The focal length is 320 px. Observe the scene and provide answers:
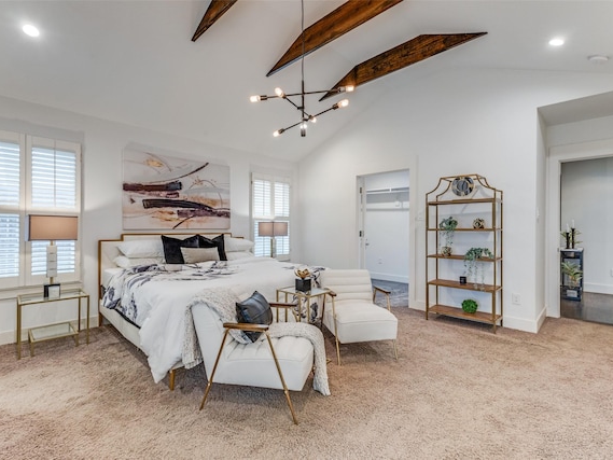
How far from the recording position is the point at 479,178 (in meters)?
4.28

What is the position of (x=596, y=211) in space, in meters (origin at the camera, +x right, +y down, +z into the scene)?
(5.27, -0.33, 5.81)

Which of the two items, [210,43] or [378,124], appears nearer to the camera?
[210,43]

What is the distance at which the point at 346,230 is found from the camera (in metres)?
5.95

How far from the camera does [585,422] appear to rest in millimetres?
2123

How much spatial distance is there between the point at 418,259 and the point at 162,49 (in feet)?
14.2

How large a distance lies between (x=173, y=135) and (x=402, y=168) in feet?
11.7

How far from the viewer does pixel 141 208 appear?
4516mm

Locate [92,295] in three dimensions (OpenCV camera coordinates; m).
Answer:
(-2.72, 0.84, 4.07)

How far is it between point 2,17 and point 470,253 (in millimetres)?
5353

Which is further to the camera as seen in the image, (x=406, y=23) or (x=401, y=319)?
(x=401, y=319)

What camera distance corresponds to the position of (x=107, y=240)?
4.17 metres

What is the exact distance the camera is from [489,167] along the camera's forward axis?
4.26 metres

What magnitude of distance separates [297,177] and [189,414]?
5.14 metres

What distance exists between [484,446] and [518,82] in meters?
4.08

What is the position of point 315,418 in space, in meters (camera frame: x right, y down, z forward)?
(0.06, 1.28, 2.17)

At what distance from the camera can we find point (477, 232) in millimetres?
4347

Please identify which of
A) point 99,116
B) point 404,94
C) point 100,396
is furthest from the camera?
point 404,94

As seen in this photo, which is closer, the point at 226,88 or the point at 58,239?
the point at 58,239

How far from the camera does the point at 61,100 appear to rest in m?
3.71

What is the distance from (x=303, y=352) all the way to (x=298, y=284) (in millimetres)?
1039

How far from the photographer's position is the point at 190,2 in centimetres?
309

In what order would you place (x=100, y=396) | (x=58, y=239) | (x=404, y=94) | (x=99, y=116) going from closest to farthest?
1. (x=100, y=396)
2. (x=58, y=239)
3. (x=99, y=116)
4. (x=404, y=94)
